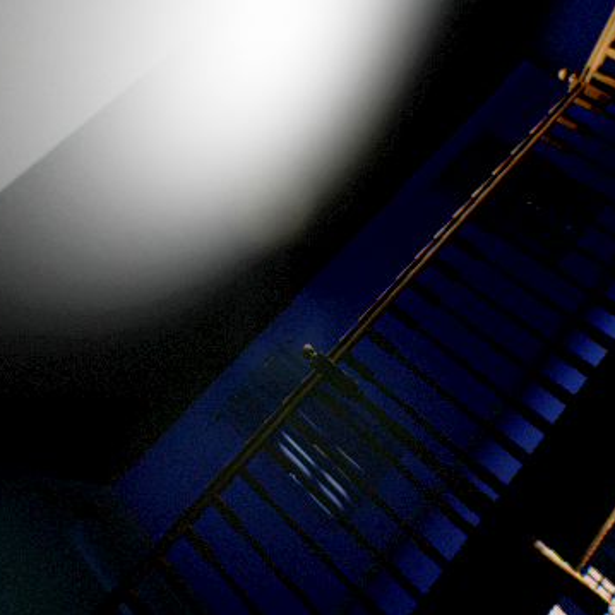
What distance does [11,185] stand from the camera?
3194mm

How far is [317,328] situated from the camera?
8252 millimetres

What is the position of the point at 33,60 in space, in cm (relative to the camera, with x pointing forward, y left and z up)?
(278, 149, 134)

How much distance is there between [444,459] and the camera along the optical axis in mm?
7496

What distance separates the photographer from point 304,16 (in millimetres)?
4269

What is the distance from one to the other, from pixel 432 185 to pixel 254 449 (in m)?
6.89

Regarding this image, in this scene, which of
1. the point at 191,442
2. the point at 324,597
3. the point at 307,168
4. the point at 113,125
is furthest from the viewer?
the point at 191,442

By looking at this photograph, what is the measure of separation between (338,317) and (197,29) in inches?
209

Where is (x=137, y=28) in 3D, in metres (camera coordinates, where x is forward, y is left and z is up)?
(3.14, 1.04, 1.70)

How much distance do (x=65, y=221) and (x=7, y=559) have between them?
2537mm

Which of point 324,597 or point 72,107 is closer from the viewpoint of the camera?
point 72,107

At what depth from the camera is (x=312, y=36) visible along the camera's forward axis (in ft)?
14.9

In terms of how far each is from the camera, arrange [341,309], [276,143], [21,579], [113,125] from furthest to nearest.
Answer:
[341,309], [276,143], [21,579], [113,125]

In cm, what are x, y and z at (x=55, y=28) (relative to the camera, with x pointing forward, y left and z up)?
(275, 136, 150)

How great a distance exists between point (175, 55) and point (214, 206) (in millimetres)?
1733

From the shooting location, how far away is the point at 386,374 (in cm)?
794

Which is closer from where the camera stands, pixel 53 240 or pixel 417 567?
pixel 53 240

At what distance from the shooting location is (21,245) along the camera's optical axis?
3569mm

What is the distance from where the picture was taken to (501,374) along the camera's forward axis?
7.83 m

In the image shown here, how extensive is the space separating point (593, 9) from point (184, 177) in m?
7.41

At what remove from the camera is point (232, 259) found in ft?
19.8

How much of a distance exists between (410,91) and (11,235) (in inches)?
205

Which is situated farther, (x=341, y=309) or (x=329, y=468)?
(x=341, y=309)
